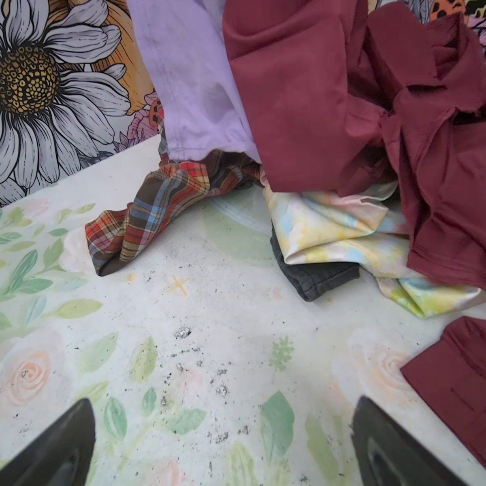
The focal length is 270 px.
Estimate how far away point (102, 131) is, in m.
0.532
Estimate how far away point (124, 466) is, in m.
0.229
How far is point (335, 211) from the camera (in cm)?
24.5
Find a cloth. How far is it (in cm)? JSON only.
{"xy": [178, 31], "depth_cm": 22.1}
